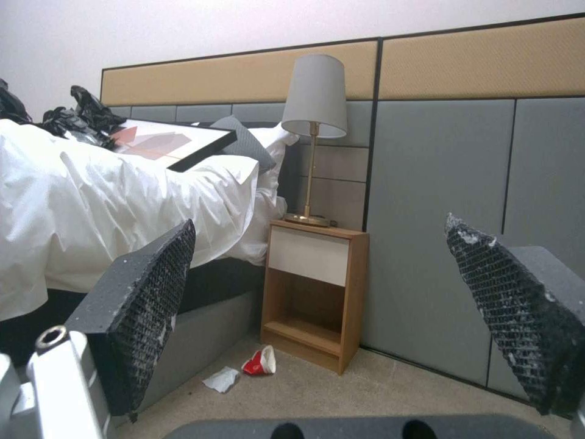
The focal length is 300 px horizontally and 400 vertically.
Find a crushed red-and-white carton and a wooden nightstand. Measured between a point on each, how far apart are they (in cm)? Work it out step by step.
Crushed red-and-white carton: at (262, 363), depth ≈ 115.0 cm
Wooden nightstand: at (315, 264), depth ≈ 124.9 cm
Offset in the image plane ≈ 34.8 cm
Depth offset = 124.9 - 115.0 = 9.9 cm
Straight-line distance = sqrt(offset in the image plane^2 + depth offset^2) = sqrt(34.8^2 + 9.9^2) = 36.2 cm
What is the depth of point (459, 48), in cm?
128.3
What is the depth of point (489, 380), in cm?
123.3
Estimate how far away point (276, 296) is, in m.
1.441
